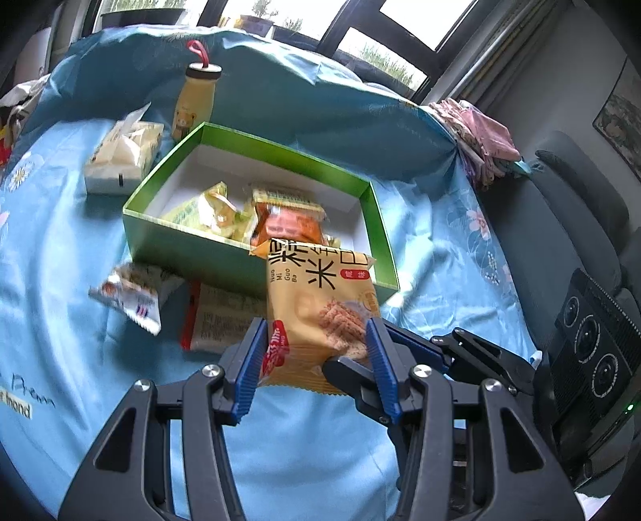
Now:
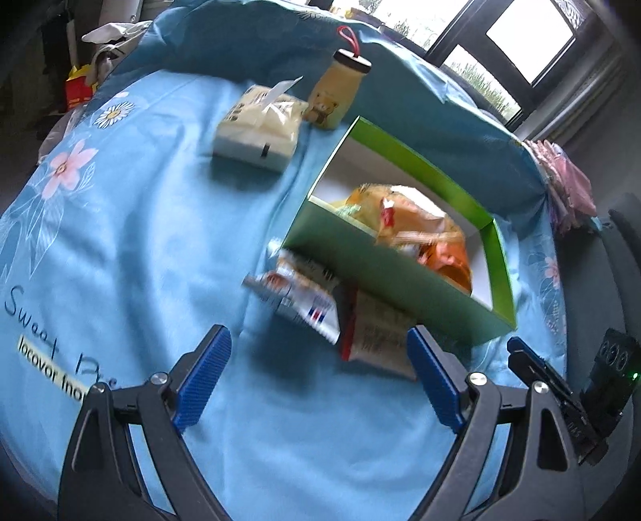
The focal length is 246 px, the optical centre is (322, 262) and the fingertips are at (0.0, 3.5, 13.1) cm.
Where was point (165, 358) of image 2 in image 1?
[55, 364]
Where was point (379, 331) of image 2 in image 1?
[220, 319]
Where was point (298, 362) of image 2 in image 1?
[150, 356]
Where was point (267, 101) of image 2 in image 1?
[121, 134]
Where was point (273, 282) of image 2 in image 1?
[106, 289]
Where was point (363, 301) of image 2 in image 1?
[206, 294]
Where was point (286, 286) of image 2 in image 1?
[116, 291]
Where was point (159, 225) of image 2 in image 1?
[47, 262]
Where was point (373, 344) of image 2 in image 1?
[214, 332]
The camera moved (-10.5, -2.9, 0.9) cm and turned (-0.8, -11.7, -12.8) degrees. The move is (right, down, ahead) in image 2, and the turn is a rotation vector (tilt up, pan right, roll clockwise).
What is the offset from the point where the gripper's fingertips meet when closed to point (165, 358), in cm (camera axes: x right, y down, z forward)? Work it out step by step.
Match in image 1: (55, 364)
Lens distortion: noticeable, but triangulation still works here
With the camera's turn undone = (55, 364) rotated by (0.8, 11.7, 12.8) degrees = (134, 297)
Disparity in y = 297 − 358 = -61 px
Pixels from centre = 297 − 262 = 35 px
Depth = (focal length × move down − pixels from centre × move ahead) ÷ disparity = (246 × (-2.9) − 35 × 0.9) ÷ (-61) = (-713.4 − 31.5) ÷ (-61) = -744.9 ÷ (-61) = 12.2 cm
Right of the camera ≈ -9.8 cm
Down from the camera ≈ 6.0 cm
From the fingertips = (right, down, depth) − fingertips = (-9.8, 6.0, 12.2) − (0.0, 3.5, 13.1) = (-9.8, 2.5, -0.9) cm
Would the fingertips close on that exact spot? no
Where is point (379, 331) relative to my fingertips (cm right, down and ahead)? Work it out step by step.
Match in image 1: (220, 319)
Lens distortion: too large to triangulate
Estimated depth ≈ 20.6 cm
Right of the camera ≈ 5.0 cm
Down from the camera ≈ 6.1 cm
From the fingertips = (right, down, depth) − fingertips = (5.0, 6.1, 20.6) − (0.0, 3.5, 13.1) = (5.0, 2.6, 7.5) cm
Would the fingertips close on that exact spot? no
